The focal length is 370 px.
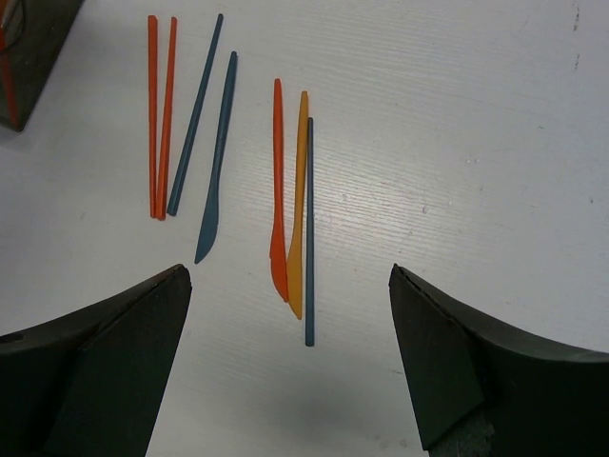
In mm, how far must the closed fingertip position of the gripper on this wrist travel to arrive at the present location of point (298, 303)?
157

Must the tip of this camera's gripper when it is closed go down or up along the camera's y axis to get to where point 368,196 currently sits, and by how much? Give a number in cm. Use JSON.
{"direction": "up", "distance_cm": 4.7}

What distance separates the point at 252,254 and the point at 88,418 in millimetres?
231

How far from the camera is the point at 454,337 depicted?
0.09 metres

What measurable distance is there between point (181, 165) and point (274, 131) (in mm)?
86

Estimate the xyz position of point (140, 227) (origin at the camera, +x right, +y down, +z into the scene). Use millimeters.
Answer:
(-144, -6, 325)

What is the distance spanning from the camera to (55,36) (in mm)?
344

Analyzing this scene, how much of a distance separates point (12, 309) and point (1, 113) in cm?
17.9

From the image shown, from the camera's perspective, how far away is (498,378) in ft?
0.22

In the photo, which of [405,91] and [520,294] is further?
[405,91]

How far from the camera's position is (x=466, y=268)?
0.29m

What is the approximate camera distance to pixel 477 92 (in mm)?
303

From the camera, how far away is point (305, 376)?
294 millimetres

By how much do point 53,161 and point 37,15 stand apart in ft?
0.41

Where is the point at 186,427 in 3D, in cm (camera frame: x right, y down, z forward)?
(-9.6, 15.7, 30.1)

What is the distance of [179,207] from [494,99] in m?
0.28

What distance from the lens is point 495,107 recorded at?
30.0 cm

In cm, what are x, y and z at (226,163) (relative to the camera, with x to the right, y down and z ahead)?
(-6.7, -6.1, 32.2)

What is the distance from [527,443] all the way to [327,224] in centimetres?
24.7

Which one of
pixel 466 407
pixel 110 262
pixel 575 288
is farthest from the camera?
pixel 110 262

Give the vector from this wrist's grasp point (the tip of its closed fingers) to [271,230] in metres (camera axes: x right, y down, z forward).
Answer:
(-0.021, -0.019, 0.161)

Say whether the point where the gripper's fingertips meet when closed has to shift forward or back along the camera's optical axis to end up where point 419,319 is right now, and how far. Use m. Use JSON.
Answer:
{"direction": "back", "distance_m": 0.037}

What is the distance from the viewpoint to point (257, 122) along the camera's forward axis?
1.058 feet

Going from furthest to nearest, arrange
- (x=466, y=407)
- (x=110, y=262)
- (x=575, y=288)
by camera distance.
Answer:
(x=110, y=262)
(x=575, y=288)
(x=466, y=407)

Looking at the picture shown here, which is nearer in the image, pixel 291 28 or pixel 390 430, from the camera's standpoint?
pixel 390 430

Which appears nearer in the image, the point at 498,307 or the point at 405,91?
the point at 498,307

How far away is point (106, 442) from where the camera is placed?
0.289ft
